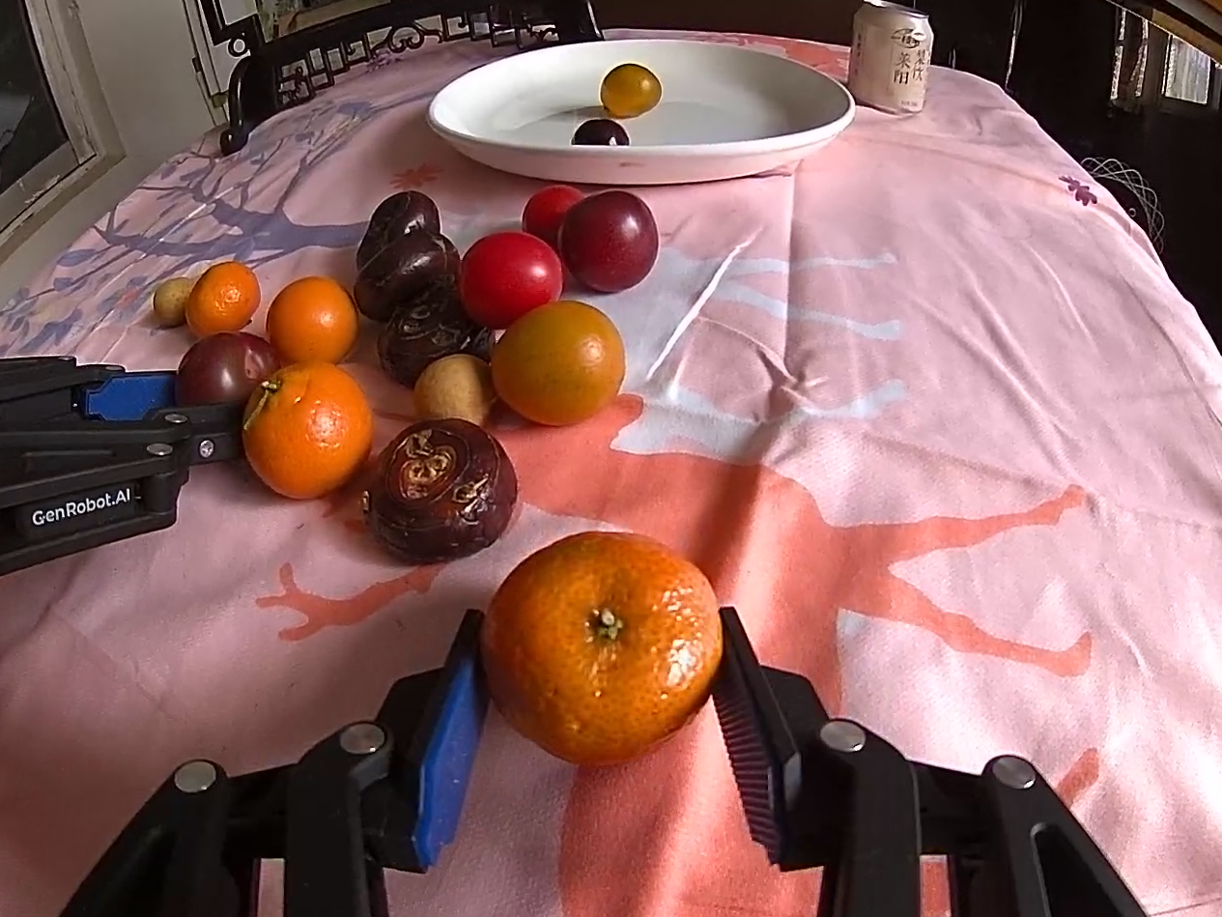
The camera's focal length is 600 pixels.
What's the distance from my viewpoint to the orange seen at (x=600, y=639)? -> 9.6 centimetres
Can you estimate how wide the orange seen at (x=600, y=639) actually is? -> 4.1 centimetres
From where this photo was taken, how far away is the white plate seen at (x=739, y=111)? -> 33.5 centimetres
